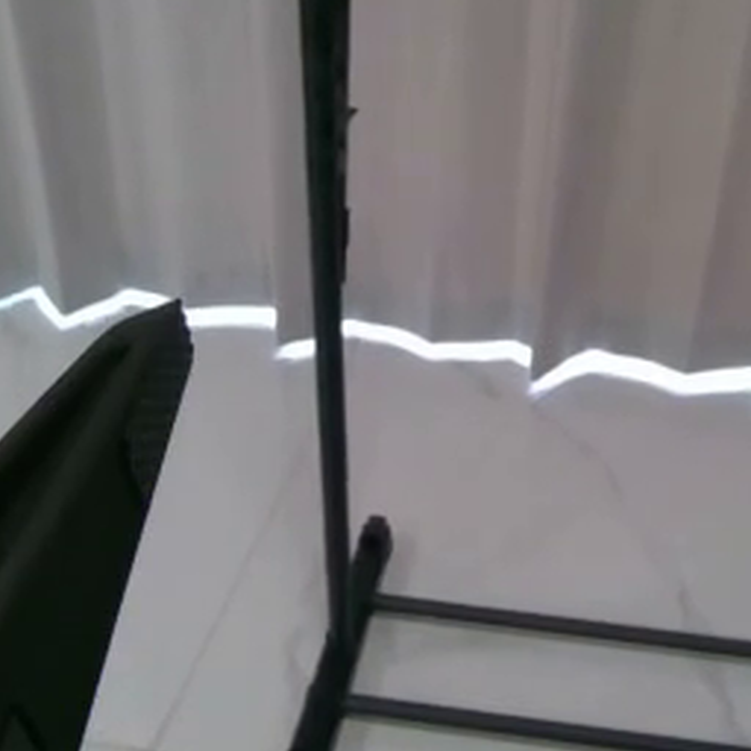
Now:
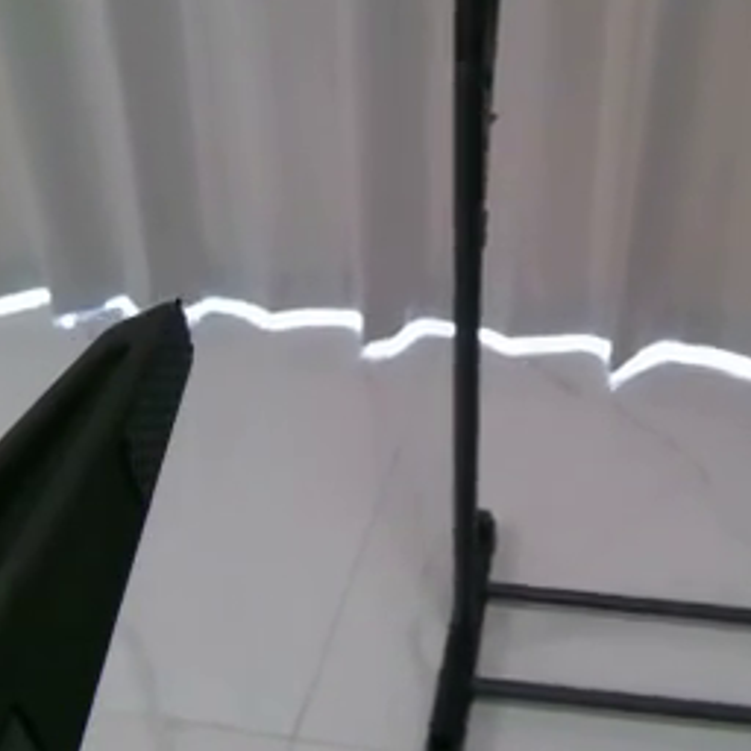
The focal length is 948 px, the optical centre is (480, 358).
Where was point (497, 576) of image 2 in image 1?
[386, 587]
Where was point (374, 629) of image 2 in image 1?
[251, 641]
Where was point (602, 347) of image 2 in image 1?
[524, 355]
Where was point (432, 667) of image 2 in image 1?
[305, 682]
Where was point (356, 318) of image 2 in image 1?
[271, 317]
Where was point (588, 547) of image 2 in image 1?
[486, 559]
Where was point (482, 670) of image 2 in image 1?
[357, 686]
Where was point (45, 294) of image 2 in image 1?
out of view
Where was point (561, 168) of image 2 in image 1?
[484, 167]
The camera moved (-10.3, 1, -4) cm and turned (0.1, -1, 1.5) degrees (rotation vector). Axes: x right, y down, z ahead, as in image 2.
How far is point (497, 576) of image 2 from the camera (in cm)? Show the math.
In image 1: (386, 587)
Lens distortion: small
With the camera's turn undone = (386, 587) rotated by (-0.1, 1, -1.5) degrees = (409, 591)
Parallax in x = 409 - 497 = -88 px
Pixels from centre = 409 - 480 = -71 px
Depth = (focal length * move right - pixels from centre * move ahead) / parallax = (948 * (-10.3) - (-71) * (-4)) / (-88) = (-9764.4 - 284) / (-88) = -10048.4 / (-88) = 114.2 cm
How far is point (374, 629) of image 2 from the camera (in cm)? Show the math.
In image 1: (251, 641)
Lens distortion: small
With the camera's turn undone = (251, 641) rotated by (-0.1, 1, -1.5) degrees = (276, 647)
Parallax in x = 276 - 374 = -98 px
Pixels from centre = 276 - 480 = -204 px
Depth = (focal length * move right - pixels from centre * move ahead) / parallax = (948 * (-10.3) - (-204) * (-4)) / (-98) = (-9764.4 - 816) / (-98) = -10580.4 / (-98) = 108.0 cm
